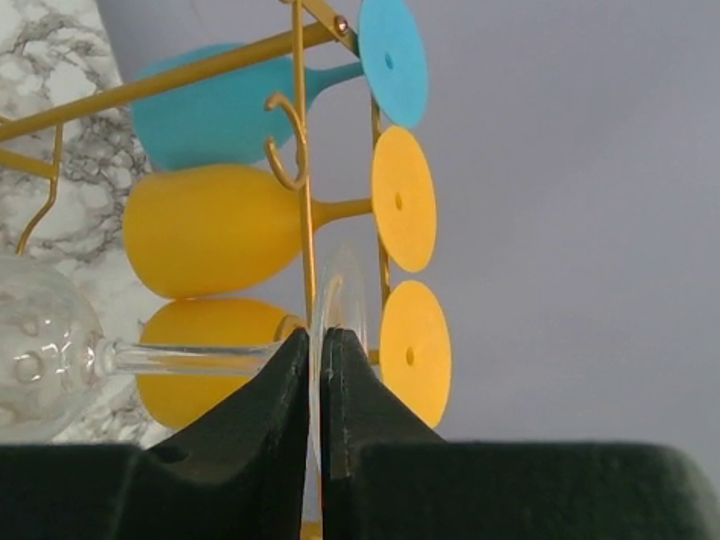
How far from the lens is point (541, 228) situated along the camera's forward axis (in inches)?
22.34

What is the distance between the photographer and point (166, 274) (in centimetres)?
33.9

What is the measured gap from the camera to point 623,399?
60.1cm

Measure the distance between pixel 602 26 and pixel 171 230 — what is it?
38.8cm

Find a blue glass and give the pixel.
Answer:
(219,120)

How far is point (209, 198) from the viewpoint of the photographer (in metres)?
0.330

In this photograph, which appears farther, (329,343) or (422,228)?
(422,228)

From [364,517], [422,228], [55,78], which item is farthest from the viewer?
[55,78]

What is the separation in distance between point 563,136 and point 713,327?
0.223 meters

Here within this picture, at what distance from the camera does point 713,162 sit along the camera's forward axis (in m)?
0.499

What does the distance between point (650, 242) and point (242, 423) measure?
1.752 feet

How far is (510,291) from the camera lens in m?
0.600

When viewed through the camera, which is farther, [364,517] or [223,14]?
[223,14]

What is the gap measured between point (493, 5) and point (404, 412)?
1.651ft

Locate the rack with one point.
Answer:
[299,120]

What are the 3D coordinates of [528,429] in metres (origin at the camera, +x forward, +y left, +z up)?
(0.651, -0.183, -0.173)

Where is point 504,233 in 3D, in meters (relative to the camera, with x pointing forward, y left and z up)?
(0.581, -0.140, 0.036)

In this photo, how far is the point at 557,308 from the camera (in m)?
0.590

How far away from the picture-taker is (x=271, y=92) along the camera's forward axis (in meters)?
0.327
